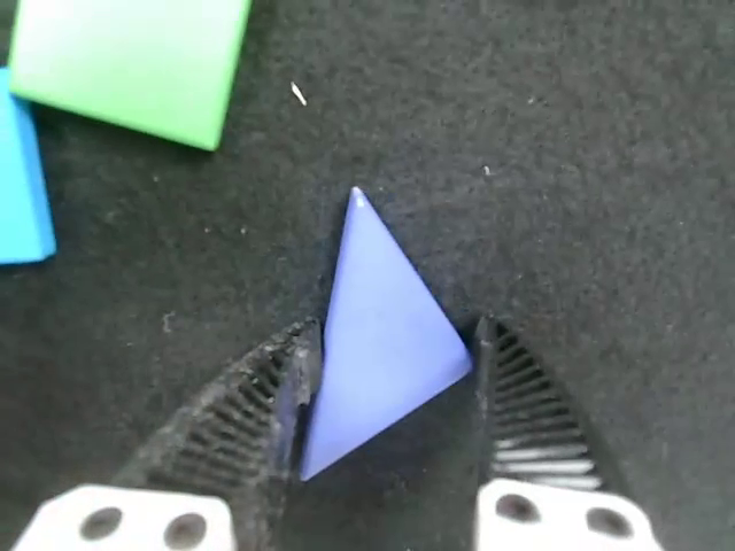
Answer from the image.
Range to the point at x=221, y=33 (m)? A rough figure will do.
approx. 0.10 m
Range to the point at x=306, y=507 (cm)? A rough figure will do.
approx. 13 cm
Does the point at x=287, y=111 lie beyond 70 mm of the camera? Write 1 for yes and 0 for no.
1
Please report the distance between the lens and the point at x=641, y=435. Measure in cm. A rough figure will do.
approx. 15 cm
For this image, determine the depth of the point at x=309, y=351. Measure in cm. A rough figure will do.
approx. 12 cm
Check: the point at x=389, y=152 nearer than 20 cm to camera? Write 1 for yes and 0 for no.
1
